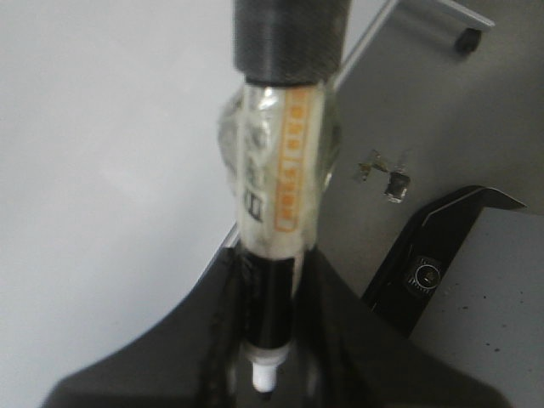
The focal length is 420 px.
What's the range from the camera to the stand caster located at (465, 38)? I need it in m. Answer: Approximately 1.066 metres.
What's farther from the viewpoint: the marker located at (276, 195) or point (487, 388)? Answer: The marker located at (276, 195).
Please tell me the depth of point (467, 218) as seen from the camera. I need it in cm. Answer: Approximately 89.5 centimetres.
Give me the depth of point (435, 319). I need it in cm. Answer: Approximately 77.0 centimetres.
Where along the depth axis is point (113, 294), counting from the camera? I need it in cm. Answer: Approximately 32.3 centimetres.
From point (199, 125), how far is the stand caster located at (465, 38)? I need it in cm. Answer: Approximately 97.9 centimetres.
